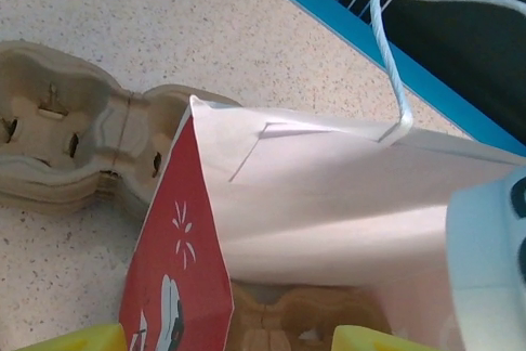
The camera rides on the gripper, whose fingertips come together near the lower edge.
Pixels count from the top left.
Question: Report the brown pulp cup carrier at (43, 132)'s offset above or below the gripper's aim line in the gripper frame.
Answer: 3.1 cm down.

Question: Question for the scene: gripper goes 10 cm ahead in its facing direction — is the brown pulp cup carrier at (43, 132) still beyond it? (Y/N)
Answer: Y.

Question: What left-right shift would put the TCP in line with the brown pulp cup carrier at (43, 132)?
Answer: 14.0 cm to the left.

